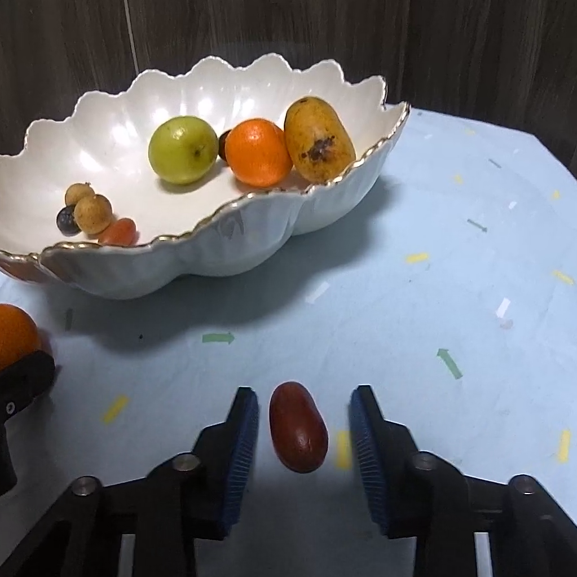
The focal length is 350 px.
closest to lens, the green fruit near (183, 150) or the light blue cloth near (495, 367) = light blue cloth
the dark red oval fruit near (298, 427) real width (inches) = 0.7
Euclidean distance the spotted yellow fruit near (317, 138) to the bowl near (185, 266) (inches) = 4.1
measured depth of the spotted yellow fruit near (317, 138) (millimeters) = 173
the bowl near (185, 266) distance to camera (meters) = 0.124
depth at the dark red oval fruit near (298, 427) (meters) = 0.111
